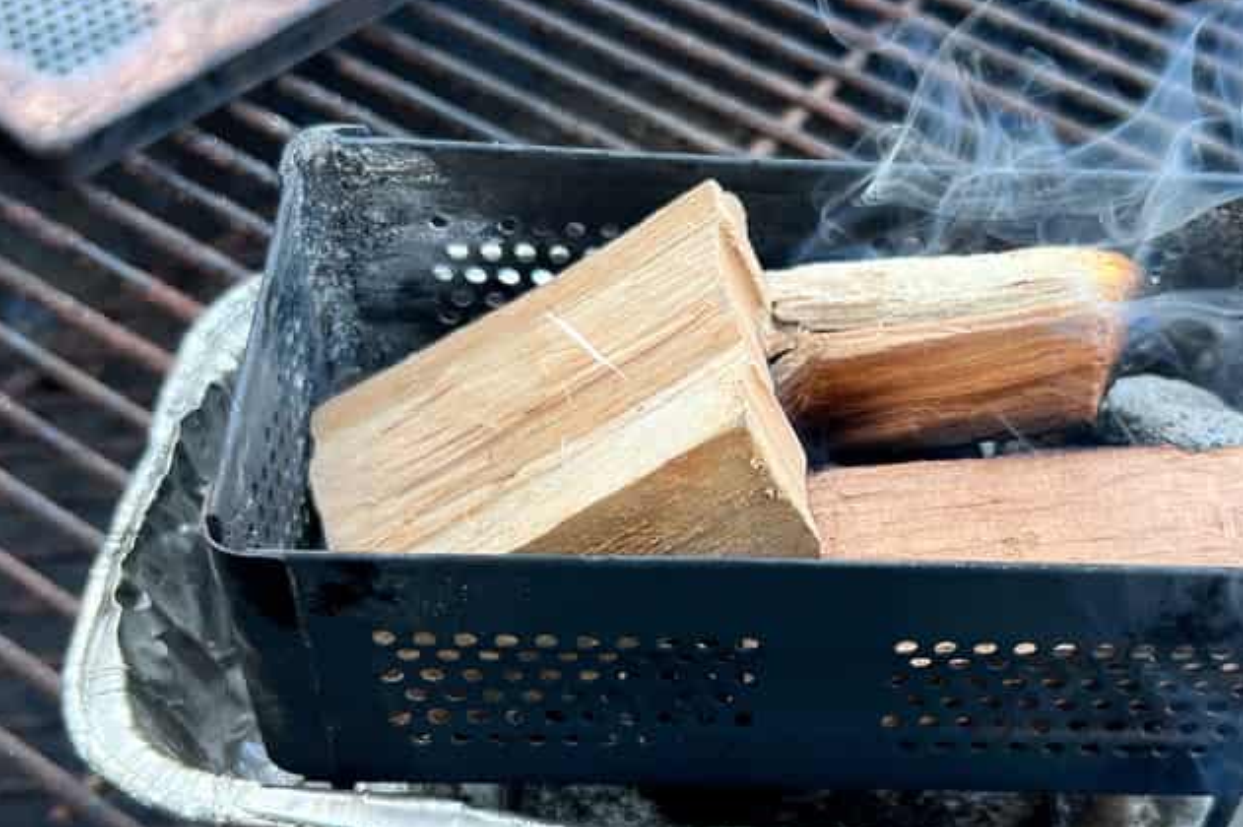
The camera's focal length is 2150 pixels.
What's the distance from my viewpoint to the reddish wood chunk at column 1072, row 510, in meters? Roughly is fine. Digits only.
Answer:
0.32
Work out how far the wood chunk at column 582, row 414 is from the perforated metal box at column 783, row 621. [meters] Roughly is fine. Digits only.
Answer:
0.05
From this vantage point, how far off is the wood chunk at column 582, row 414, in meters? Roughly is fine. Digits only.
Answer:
0.32
